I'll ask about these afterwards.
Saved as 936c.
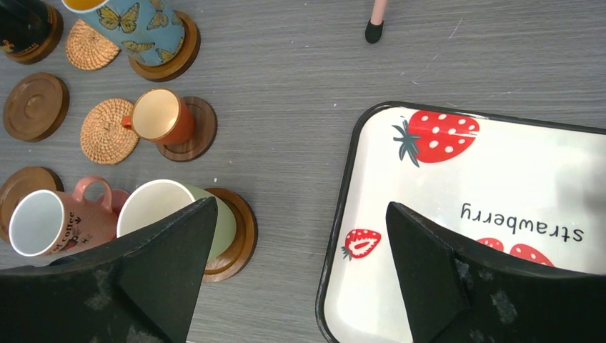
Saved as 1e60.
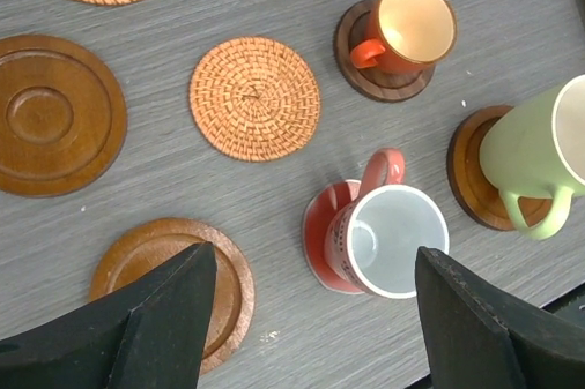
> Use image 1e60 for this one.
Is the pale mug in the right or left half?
Right
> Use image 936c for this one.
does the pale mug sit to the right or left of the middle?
Left
